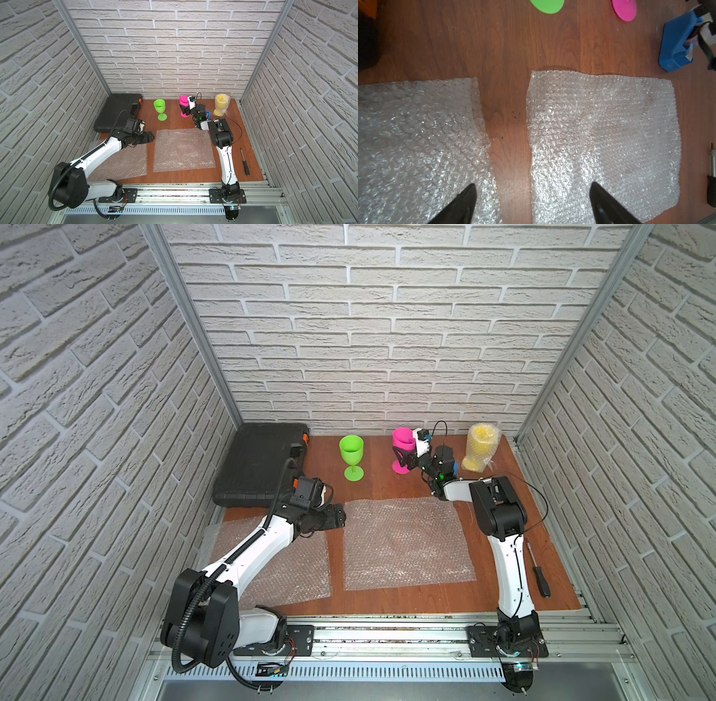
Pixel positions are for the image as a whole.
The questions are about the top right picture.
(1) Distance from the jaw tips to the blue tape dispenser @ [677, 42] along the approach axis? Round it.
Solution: 26 cm
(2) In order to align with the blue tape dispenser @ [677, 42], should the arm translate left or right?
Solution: right
